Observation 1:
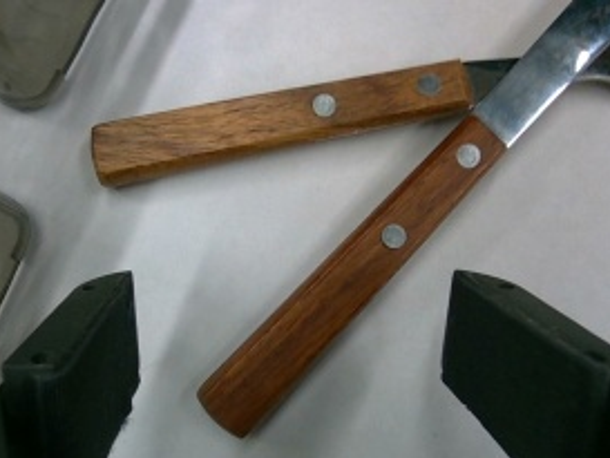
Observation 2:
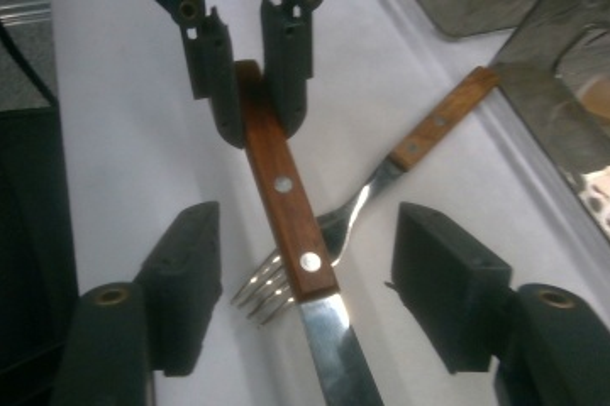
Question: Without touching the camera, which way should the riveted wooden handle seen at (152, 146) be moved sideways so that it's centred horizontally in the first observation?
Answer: right

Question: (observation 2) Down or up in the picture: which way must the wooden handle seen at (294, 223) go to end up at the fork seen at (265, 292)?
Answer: down

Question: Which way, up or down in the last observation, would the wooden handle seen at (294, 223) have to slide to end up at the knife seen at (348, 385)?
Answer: down

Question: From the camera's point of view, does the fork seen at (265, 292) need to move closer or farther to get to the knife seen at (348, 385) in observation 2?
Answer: closer

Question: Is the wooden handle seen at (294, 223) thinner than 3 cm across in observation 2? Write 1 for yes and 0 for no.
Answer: 1

